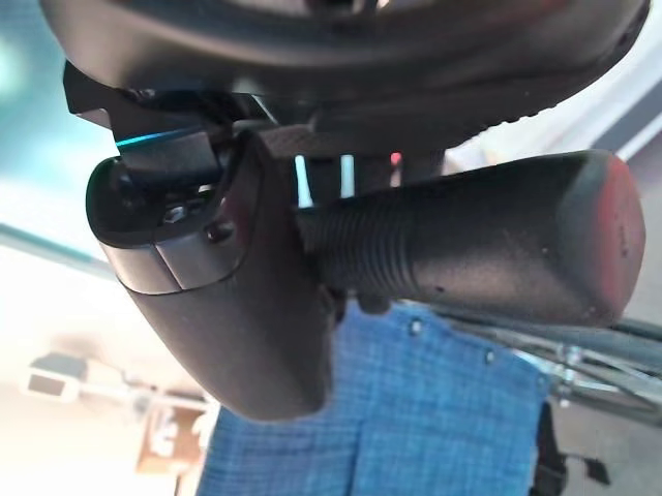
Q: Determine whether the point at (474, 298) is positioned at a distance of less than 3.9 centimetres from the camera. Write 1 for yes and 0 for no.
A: 0
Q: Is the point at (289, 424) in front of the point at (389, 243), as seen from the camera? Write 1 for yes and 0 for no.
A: 0
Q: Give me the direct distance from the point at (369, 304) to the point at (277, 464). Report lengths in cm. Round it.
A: about 10 centimetres
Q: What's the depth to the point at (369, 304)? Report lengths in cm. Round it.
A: about 13 centimetres
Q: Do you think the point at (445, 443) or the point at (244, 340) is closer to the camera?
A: the point at (244, 340)
